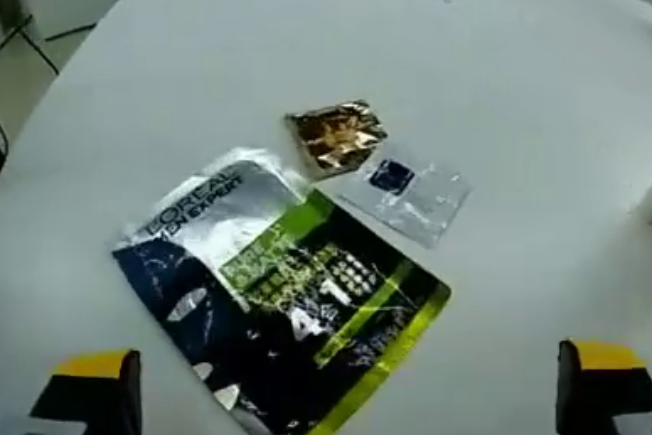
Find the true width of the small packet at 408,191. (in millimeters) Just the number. 64
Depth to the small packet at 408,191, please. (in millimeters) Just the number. 216
